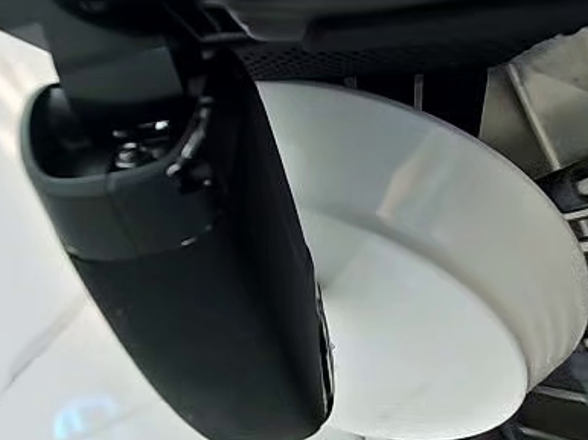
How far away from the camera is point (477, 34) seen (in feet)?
0.189

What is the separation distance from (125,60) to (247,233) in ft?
0.086

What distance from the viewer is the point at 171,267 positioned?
2.46 inches

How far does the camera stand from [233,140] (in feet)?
0.201

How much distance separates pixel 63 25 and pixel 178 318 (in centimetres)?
4.1

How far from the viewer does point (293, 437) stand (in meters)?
0.090

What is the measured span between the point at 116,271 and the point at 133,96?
0.023 m

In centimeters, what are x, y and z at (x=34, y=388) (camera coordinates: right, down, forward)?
(-21.7, 14.1, 41.1)

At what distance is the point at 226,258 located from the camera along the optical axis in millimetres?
63

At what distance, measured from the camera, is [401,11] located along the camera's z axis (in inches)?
2.06

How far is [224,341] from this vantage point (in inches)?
2.83

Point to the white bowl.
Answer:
[450,291]

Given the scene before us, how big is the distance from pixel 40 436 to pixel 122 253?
0.429 meters

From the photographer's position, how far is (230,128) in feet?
0.201

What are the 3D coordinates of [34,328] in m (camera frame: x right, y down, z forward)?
(-0.221, 0.092, 0.418)
